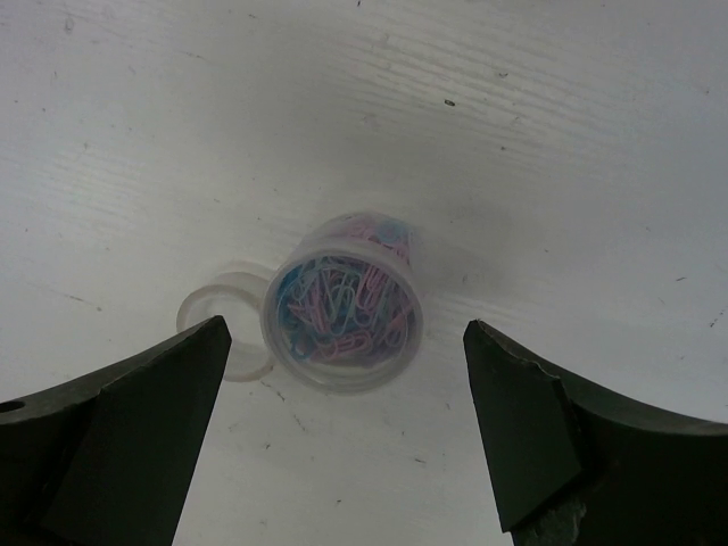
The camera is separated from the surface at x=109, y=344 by 24 cm.
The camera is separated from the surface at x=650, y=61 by 16 cm.
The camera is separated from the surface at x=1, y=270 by 23 cm.
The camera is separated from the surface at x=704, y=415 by 20 cm.
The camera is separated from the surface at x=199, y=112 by 19 cm.
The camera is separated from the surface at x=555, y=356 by 20 cm.
